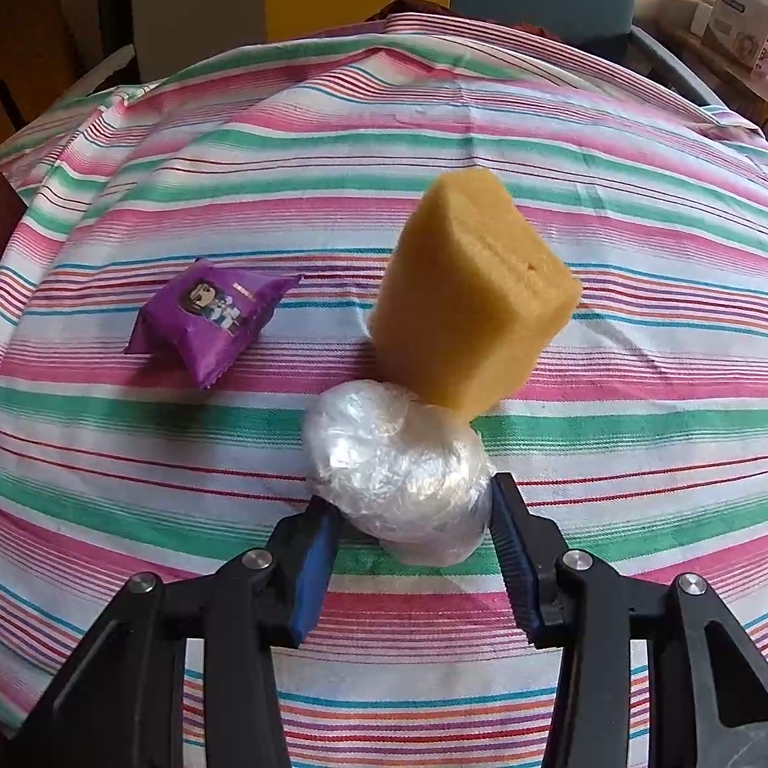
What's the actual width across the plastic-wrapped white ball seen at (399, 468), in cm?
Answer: 4.0 cm.
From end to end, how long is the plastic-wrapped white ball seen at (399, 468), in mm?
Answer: 60 mm.
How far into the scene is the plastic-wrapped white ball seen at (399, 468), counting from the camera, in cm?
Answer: 9.8 cm.
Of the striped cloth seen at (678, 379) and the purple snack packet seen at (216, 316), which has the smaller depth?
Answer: The purple snack packet.
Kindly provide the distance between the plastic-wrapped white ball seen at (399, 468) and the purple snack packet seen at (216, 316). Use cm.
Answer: 8.0 cm.
